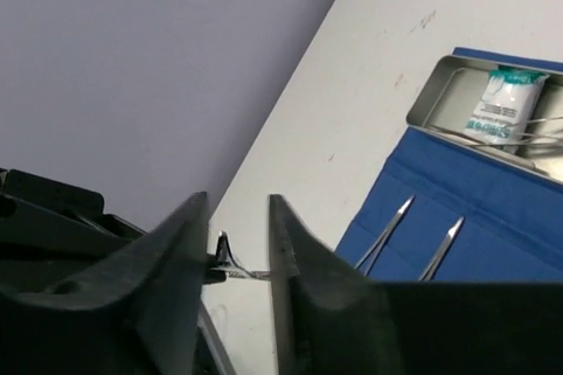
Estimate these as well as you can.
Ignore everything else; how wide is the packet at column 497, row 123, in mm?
Approximately 47mm.
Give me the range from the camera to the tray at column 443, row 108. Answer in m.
Approximately 0.50m.
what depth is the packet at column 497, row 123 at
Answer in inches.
Approximately 17in.
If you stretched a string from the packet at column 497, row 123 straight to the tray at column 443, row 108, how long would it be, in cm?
Approximately 8cm.
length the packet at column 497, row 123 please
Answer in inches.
Approximately 3in.
